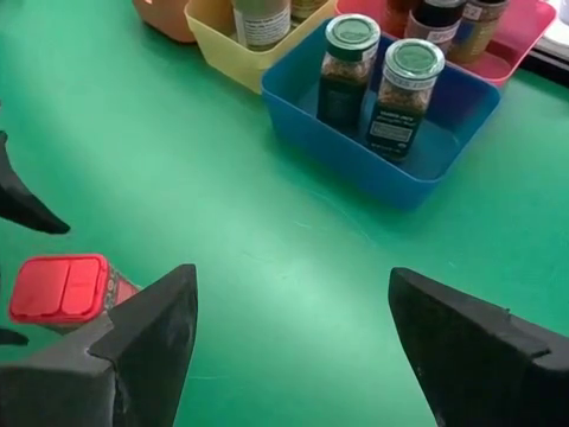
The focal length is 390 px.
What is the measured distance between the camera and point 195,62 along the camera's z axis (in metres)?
0.471

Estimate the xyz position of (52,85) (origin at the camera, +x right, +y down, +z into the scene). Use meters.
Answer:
(-0.290, -0.160, 0.461)

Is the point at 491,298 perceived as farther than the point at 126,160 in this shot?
No

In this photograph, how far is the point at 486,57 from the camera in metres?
0.433

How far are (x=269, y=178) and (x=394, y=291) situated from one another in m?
0.292

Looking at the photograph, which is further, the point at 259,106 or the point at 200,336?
the point at 259,106

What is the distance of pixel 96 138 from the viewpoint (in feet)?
1.376

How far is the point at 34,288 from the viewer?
25.3cm

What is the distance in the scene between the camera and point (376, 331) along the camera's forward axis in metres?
0.317

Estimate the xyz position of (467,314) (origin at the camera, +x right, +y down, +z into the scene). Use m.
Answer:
(0.035, 0.020, 0.076)

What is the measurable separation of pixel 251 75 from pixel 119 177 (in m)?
0.179

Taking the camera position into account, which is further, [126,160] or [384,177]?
[126,160]

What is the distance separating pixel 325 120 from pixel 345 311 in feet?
0.618

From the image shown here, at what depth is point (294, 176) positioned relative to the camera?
388 millimetres

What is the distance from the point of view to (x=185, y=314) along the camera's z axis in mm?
90

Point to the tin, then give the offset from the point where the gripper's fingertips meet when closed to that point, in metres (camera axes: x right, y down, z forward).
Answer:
[59,288], offset (-0.158, 0.033, 0.143)

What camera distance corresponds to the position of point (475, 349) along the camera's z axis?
0.237 feet

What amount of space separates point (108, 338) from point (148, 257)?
1.002 ft
